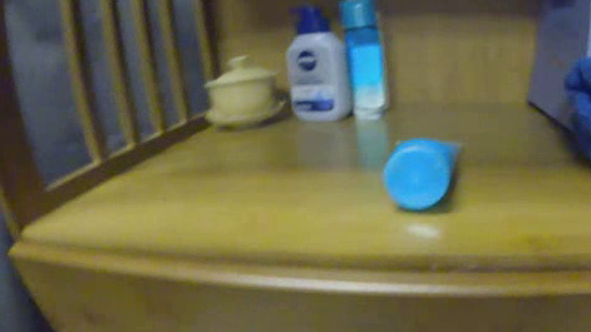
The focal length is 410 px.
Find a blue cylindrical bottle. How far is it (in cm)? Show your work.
Position in the image: (419, 174)
Edge pixels: (384, 169), (453, 180)
Size in the image = √((453 - 384)² + (180 - 169)²) = 70 px
Real size ≈ 3.3 cm
Distance = focal length · real size / size in the image = 410 · 3.3 / 70 = 19.3 cm
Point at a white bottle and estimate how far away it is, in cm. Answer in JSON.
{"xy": [318, 74], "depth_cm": 38.2}
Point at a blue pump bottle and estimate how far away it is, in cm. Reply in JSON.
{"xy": [363, 48], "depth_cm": 37.3}
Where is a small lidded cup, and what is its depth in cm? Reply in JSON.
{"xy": [245, 93], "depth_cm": 39.6}
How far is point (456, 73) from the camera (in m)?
0.435
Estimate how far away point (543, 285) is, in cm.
14.1
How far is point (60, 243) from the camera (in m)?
0.212
